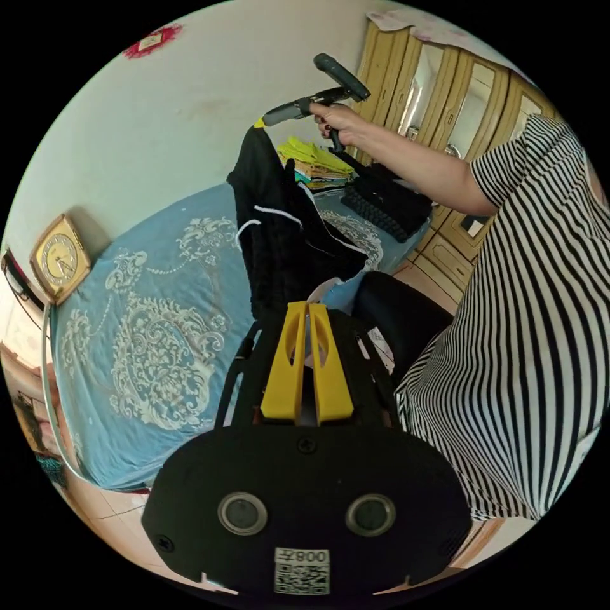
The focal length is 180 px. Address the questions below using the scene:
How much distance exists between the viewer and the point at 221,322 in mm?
651

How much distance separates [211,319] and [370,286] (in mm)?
712

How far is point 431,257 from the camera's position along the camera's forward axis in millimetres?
1910

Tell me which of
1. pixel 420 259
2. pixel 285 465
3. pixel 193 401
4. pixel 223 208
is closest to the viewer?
pixel 285 465

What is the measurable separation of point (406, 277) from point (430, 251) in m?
0.469

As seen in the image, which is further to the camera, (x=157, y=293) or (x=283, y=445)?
(x=157, y=293)

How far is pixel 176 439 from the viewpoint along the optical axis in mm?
434

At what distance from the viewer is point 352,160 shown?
130.1 cm

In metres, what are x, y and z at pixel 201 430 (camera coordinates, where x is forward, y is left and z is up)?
(0.462, 0.365, -0.408)

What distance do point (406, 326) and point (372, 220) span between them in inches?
32.62

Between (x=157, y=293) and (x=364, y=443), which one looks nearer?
(x=364, y=443)

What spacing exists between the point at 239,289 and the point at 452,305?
2699 mm

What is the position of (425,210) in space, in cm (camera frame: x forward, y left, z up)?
(99.4, -83.9, 71.4)

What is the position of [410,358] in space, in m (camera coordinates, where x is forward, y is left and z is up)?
(0.558, -0.360, -0.166)

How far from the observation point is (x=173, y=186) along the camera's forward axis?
916mm

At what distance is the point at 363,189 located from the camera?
1020mm

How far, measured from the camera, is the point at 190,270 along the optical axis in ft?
2.460

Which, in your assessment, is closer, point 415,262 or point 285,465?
point 285,465

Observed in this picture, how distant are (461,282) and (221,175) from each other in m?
2.914

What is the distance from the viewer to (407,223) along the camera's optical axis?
96.5 centimetres

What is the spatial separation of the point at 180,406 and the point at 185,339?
0.253m

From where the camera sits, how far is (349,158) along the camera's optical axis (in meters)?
1.298

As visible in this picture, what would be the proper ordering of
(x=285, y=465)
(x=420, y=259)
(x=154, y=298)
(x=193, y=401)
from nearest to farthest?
(x=285, y=465)
(x=193, y=401)
(x=154, y=298)
(x=420, y=259)
